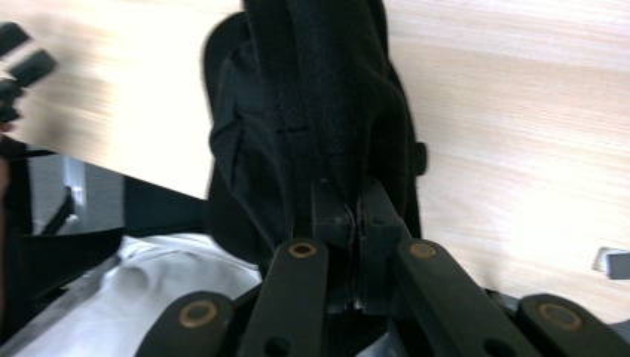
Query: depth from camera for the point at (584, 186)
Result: Close to 24.1 cm.
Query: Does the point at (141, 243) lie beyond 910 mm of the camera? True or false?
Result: False
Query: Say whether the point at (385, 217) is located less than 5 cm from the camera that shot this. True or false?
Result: False
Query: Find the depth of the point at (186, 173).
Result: 36.3 cm or so.
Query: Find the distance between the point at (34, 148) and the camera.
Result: Approximately 43.7 cm.
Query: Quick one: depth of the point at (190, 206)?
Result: Approximately 43.9 cm.
